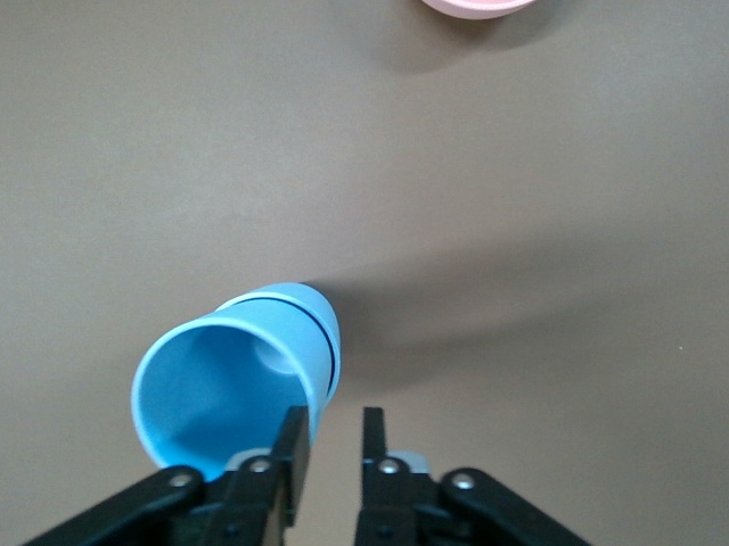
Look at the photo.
1. distance from camera to the surface at (531, 192)?
[A] 55.9 cm [B] 94.7 cm [C] 33.0 cm [D] 160.4 cm
[C]
2. From the camera's viewpoint, is the surface at (475, 488) closer in than the surface at (206, 296)?
[A] Yes [B] No
[A]
3. The surface at (314, 308) — depth?
[A] 25.1 cm [B] 6.0 cm [C] 12.3 cm [D] 2.9 cm
[A]
4. Which is nearer to us in this shot, the surface at (531, 247) or the surface at (198, 421)?
[A] the surface at (531, 247) [B] the surface at (198, 421)
[B]
5. How far is the surface at (8, 226) from where the picture was taken?
[A] 32.6 cm [B] 55.6 cm
[A]
